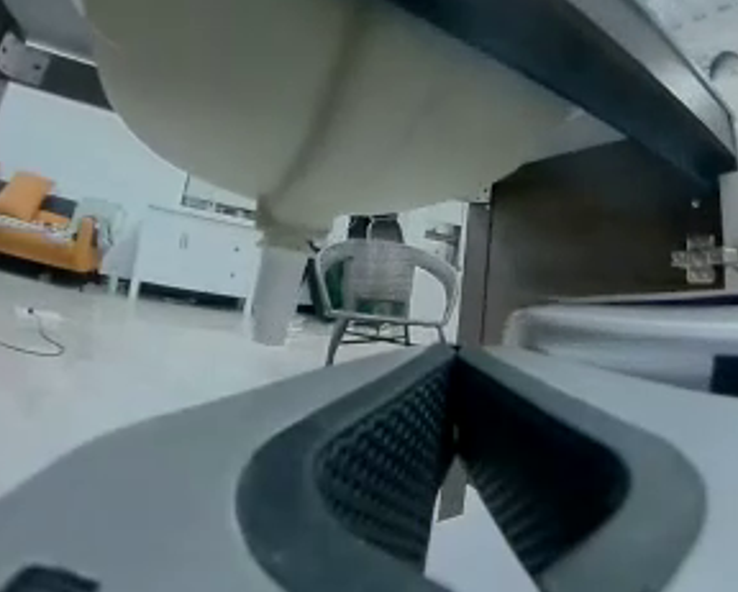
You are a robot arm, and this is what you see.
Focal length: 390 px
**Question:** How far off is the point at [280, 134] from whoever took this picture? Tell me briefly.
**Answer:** Approximately 0.24 m.

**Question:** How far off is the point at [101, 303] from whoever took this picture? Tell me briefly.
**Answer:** Approximately 2.61 m.

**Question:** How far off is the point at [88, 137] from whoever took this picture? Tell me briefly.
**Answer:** Approximately 2.99 m.

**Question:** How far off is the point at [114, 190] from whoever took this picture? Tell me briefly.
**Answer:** Approximately 3.17 m.

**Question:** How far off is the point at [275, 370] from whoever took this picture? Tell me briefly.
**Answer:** Approximately 1.98 m.

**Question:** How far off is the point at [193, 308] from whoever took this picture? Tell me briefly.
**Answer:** Approximately 3.20 m.

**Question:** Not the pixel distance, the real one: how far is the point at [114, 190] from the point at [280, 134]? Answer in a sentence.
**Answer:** I'd say 3.76 m.

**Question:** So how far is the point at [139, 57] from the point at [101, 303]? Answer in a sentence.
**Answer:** It comes to 2.97 m.

